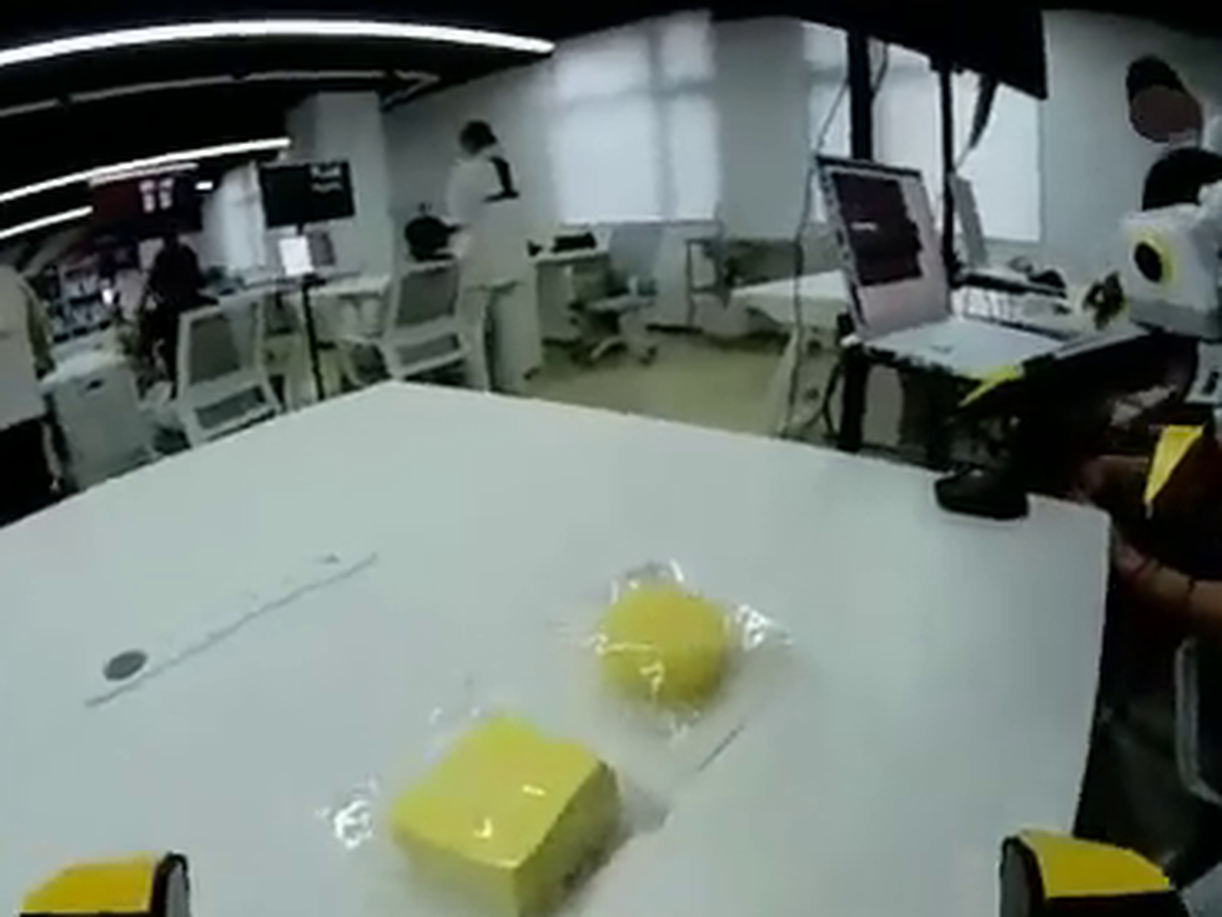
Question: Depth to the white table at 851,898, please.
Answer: Approx. 272 millimeters

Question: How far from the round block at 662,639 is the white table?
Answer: Approx. 184 millimeters

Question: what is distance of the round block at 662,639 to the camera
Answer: Approx. 403 millimeters

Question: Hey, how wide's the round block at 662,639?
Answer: Approx. 84 millimeters

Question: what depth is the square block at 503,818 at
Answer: Approx. 284 millimeters

